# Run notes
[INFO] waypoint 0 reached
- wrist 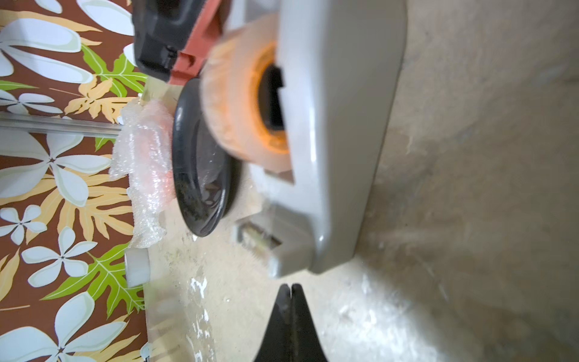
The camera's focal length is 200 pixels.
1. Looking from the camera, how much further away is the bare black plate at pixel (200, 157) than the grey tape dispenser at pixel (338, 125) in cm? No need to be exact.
16
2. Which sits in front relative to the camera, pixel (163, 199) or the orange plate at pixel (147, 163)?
orange plate at pixel (147, 163)
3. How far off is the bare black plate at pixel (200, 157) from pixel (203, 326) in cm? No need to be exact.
21
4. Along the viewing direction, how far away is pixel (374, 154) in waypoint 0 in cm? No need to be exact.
9
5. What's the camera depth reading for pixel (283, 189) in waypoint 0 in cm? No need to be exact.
9
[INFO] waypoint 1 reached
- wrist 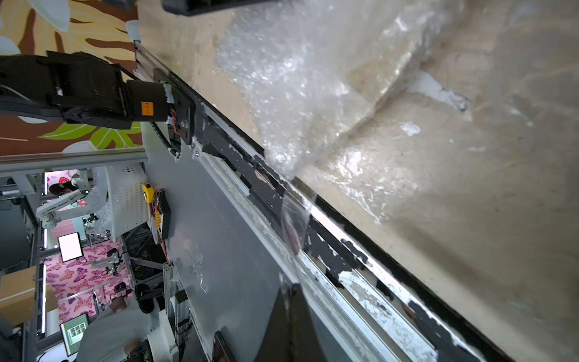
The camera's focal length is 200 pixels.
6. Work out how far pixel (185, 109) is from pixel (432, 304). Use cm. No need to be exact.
37
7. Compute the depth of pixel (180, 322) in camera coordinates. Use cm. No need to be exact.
61
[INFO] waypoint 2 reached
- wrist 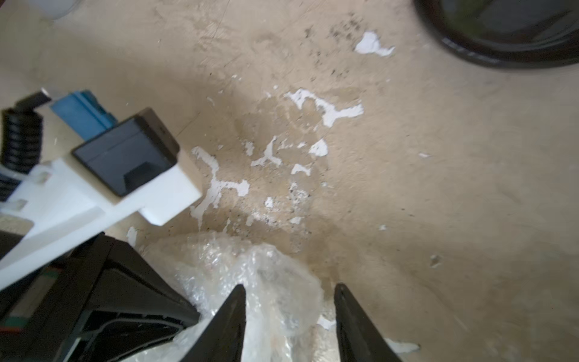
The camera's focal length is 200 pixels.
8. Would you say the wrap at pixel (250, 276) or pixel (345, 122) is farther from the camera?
pixel (345, 122)
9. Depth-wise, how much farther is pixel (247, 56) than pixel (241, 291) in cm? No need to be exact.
12
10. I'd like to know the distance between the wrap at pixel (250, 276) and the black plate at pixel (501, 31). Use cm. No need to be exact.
25
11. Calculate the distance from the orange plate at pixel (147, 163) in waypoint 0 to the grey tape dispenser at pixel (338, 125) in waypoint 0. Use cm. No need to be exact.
26
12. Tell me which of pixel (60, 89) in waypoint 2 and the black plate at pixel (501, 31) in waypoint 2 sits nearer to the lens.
black plate at pixel (501, 31) in waypoint 2
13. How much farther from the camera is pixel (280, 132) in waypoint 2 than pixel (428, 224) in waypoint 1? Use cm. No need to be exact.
7
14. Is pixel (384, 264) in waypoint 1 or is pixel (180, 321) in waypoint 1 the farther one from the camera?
pixel (180, 321) in waypoint 1
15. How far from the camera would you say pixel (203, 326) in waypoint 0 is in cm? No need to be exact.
27
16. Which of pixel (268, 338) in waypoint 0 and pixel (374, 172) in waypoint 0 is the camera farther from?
pixel (374, 172) in waypoint 0
